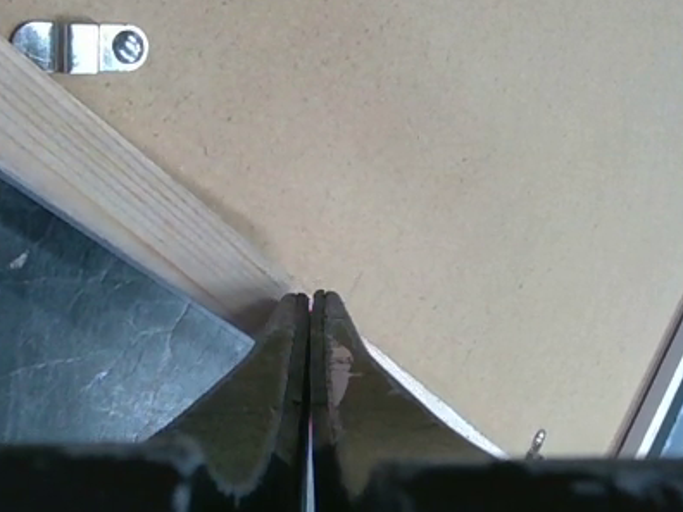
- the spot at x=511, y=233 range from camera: 9.2 inches.
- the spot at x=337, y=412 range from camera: 3.4 inches.
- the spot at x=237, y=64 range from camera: 5.5 inches.
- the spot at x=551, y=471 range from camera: 1.3 inches.
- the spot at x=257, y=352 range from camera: 4.3 inches.
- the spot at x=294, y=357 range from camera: 4.2 inches.
